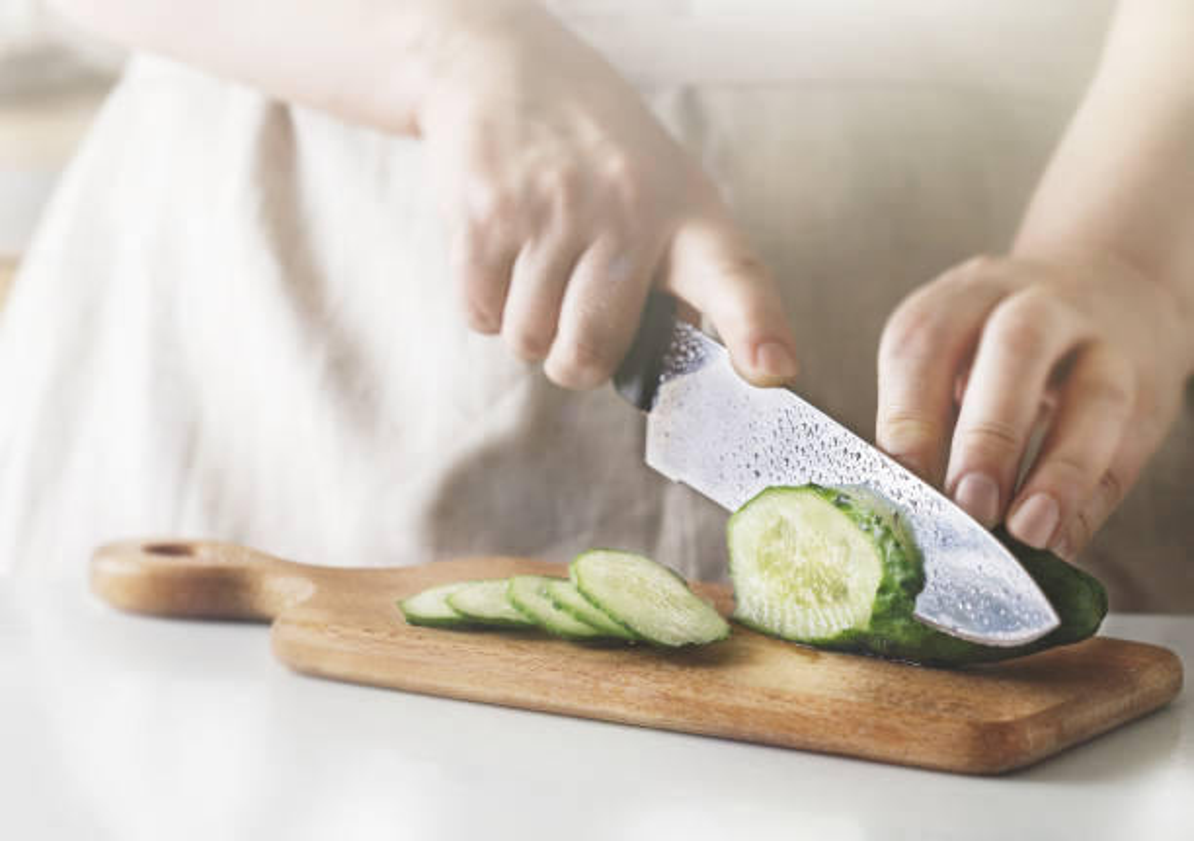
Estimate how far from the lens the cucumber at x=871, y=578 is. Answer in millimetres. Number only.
695
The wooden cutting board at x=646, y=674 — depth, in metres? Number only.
0.689
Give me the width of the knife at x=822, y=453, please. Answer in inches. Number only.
1.8
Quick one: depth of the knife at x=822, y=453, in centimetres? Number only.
72.5
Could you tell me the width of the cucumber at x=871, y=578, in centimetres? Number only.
4.8
